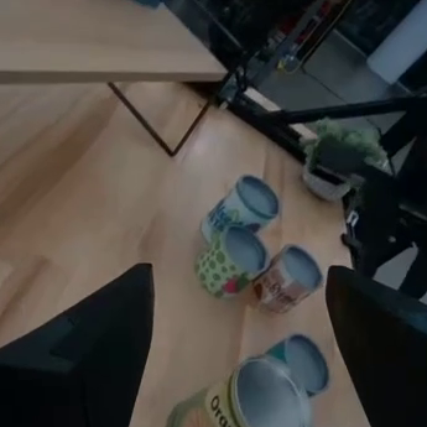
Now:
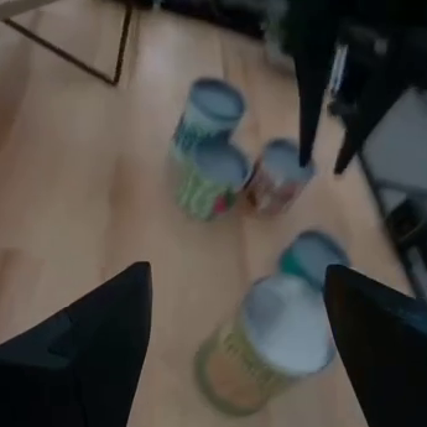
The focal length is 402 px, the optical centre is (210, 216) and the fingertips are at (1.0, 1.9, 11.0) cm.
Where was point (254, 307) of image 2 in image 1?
[247, 375]
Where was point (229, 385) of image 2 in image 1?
out of view
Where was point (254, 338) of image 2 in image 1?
[238, 405]
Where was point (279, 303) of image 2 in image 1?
[267, 381]
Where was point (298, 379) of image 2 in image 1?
out of view
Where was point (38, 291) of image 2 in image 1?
[57, 304]
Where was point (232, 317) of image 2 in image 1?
[223, 381]
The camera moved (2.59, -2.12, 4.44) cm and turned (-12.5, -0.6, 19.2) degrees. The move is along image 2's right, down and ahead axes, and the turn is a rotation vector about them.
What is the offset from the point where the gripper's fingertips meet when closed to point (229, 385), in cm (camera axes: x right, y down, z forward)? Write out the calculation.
In image 1: out of view, so can't triangulate
Depth by eye: about 27.6 cm
Right of the camera = (x - centre x) * depth / focal length = (229 - 210) * 27.6 / 402 = 1.3 cm
Down from the camera = (y - centre y) * depth / focal length = (385 - 216) * 27.6 / 402 = 11.6 cm
Offset = (right, down, depth) - fingertips = (1.3, 11.6, 27.6) - (1.0, 1.9, 11.0) = (0.3, 9.7, 16.6) cm
Is that point where the fingertips would close? no
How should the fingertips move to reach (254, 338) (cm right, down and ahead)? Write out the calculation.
In image 1: (238, 405)
Lens distortion: small
Corrected for the turn = (238, 405) rotated by (12.5, 0.6, -19.2) degrees = (283, 290)
Disparity in y = 290 - 338 = -48 px
Pixels from centre = 290 - 216 = 74 px
Depth = (focal length * move down - pixels from centre * move ahead) / disparity = (402 * (-2.12) - 74 * 4.44) / (-48) = (-852.24 - 328.56) / (-48) = -1180.8 / (-48) = 24.6 cm
Right of the camera = (x - centre x) * depth / focal length = (254 - 210) * 24.6 / 402 = 2.7 cm
Down from the camera = (y - centre y) * depth / focal length = (338 - 216) * 24.6 / 402 = 7.5 cm
Offset = (right, down, depth) - fingertips = (2.7, 7.5, 24.6) - (1.0, 1.9, 11.0) = (1.7, 5.6, 13.6) cm
Is that point where the fingertips would close? no
